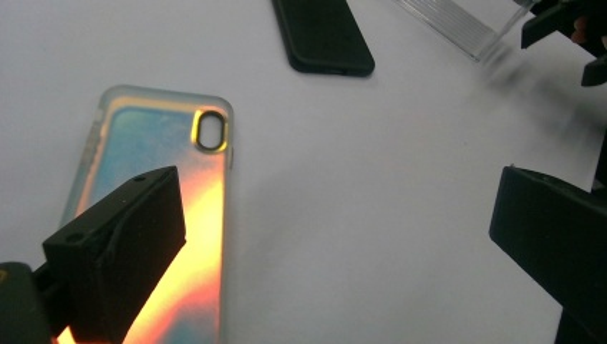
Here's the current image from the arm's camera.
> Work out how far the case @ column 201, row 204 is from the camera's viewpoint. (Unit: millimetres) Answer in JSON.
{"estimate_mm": 168}
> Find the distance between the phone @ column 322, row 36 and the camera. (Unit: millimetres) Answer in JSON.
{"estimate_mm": 262}
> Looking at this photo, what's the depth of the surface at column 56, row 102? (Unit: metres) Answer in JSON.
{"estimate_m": 0.174}
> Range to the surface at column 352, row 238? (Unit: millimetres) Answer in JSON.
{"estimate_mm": 185}
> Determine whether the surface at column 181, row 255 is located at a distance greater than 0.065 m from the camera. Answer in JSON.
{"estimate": true}
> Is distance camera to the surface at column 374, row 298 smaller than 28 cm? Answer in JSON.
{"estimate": true}
